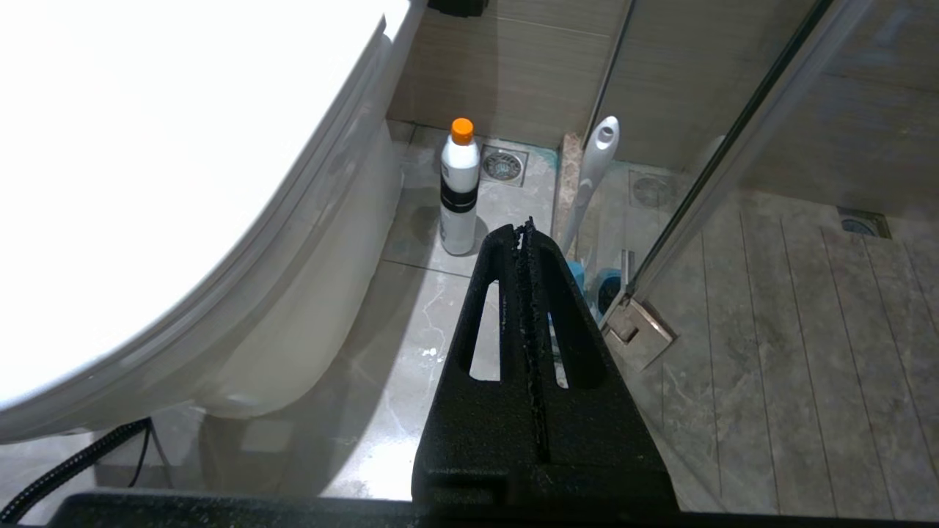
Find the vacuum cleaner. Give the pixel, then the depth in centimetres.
not in the image
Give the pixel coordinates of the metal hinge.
(634,331)
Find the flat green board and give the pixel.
not in the image
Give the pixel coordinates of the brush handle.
(591,177)
